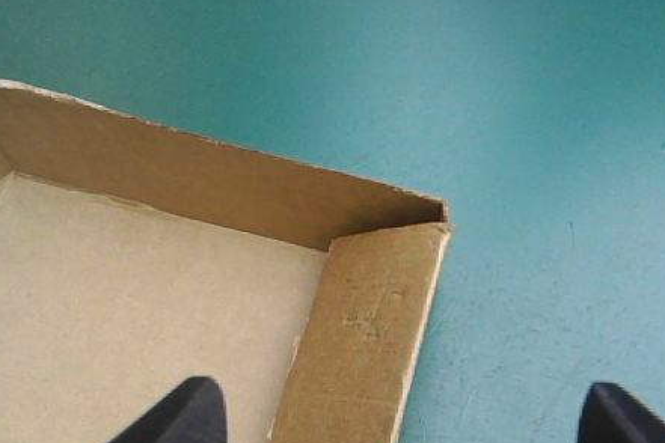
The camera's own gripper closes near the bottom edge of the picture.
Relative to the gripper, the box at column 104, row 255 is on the left.
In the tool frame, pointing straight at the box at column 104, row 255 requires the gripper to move down.
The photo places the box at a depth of 0.456 m.
